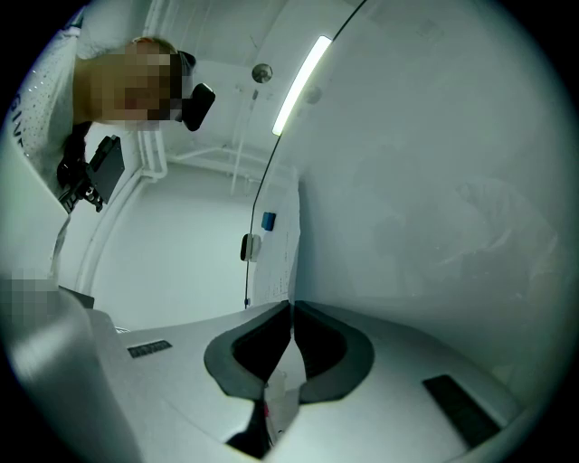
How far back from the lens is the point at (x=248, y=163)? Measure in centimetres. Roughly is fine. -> ~225 centimetres
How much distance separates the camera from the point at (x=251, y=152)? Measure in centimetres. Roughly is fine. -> ~219 centimetres
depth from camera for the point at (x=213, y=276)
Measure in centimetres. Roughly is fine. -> ~155 centimetres
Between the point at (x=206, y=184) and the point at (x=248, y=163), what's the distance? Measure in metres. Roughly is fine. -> ~0.83 metres
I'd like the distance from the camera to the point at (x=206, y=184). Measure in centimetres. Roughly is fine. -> ~209 centimetres
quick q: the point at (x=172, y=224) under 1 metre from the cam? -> no
